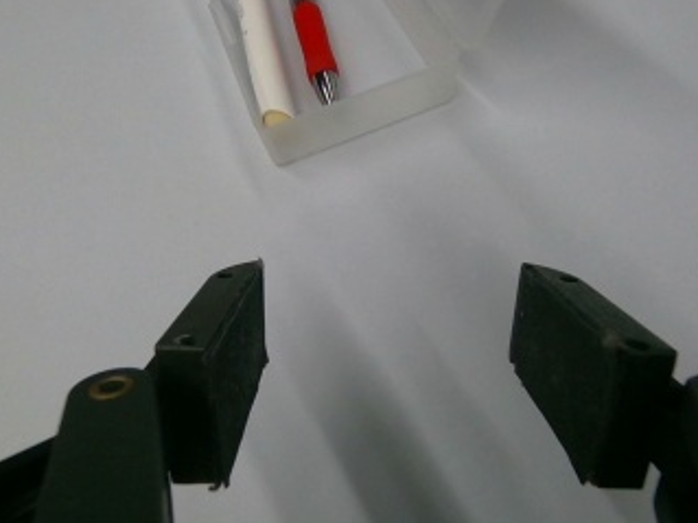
What depth would a depth sensor at the camera report for the spot at x=206, y=421?
=> 69mm
The spot at x=200, y=397 from the spot at x=572, y=311, distance?
=> 60mm
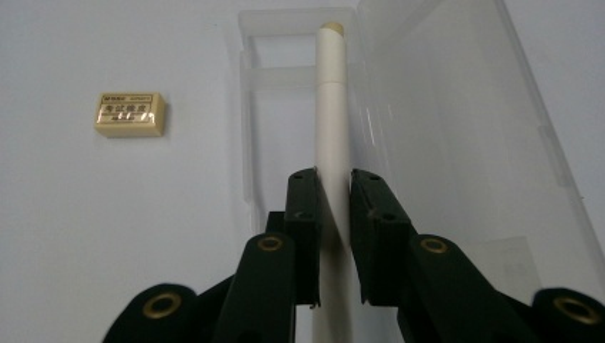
What depth would a depth sensor at the camera report for the spot at x=170, y=33?
=> 202mm
The spot at x=89, y=127 from the spot at x=170, y=33, distance?
=> 78mm
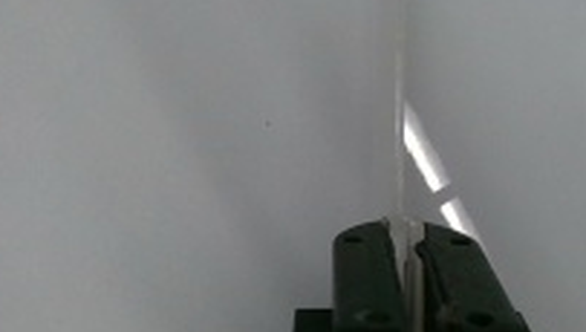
What depth would a depth sensor at the camera report for the spot at x=62, y=168?
=> 116mm
The spot at x=62, y=168 from the spot at x=165, y=76, distance?
=> 26mm
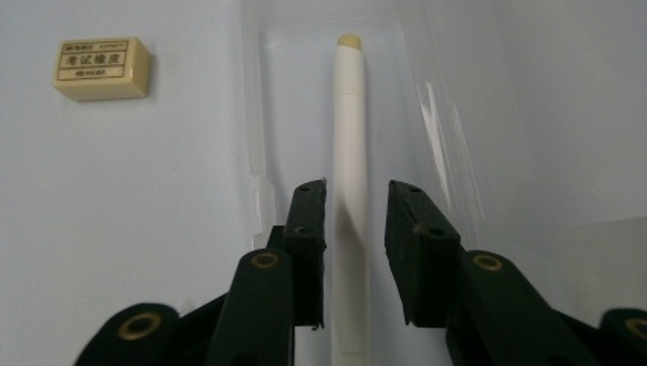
What depth would a depth sensor at the camera report for the spot at x=110, y=307?
=> 124mm
The spot at x=312, y=319 from the spot at x=643, y=208, distance?
=> 137mm
